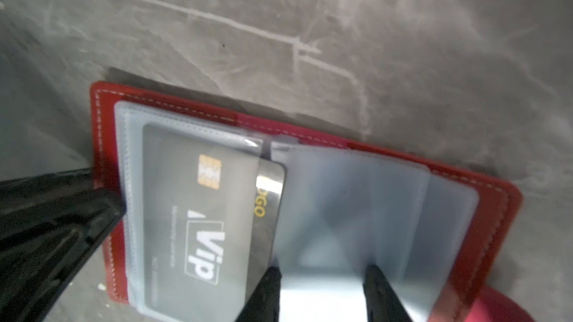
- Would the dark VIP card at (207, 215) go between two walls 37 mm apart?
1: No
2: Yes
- 1
